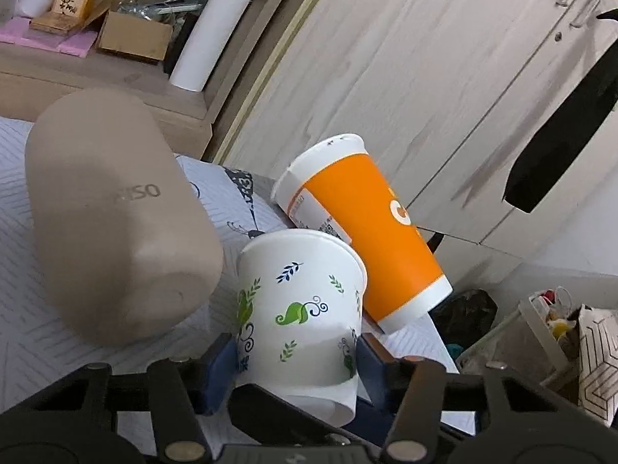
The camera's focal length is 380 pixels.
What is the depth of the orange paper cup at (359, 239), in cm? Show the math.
Physical size ≈ 13.7 cm
Opposite edges: (305, 151), (411, 322)
Apparent size = sqrt((411 - 305)^2 + (322 - 151)^2) = 201 px
Depth = focal length * physical size / apparent size = 380 * 13.7 / 201 = 25.9 cm
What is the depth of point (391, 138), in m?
0.585
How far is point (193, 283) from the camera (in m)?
0.144
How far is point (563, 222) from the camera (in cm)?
103.0
